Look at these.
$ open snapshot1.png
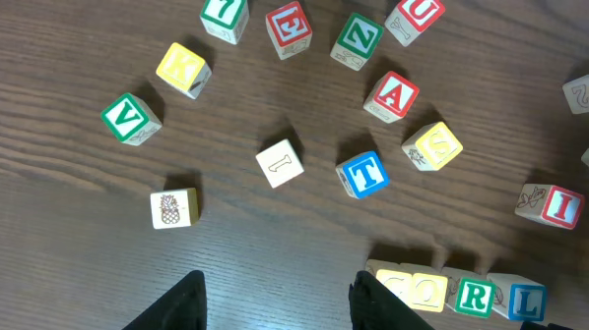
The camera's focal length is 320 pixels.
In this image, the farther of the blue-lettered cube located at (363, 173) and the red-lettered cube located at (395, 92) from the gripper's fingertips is the red-lettered cube.
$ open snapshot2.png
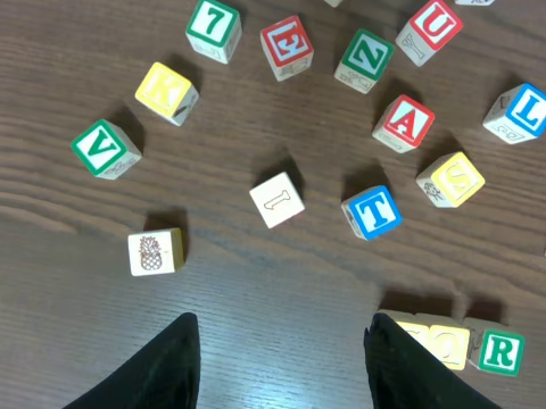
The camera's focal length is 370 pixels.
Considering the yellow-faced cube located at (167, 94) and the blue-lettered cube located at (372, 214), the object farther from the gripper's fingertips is the yellow-faced cube.
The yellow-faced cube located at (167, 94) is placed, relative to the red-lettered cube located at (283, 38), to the left in this shot.
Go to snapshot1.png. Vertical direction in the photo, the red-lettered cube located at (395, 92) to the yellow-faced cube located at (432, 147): down.
